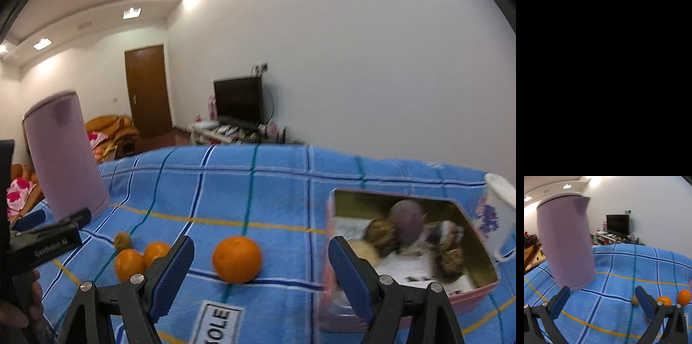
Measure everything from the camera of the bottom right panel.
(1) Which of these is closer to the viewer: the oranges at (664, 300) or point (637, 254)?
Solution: The oranges at (664, 300)
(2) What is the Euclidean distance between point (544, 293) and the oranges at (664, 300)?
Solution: 31 centimetres
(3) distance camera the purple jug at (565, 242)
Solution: 13 centimetres
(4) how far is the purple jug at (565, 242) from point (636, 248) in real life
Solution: 23 centimetres
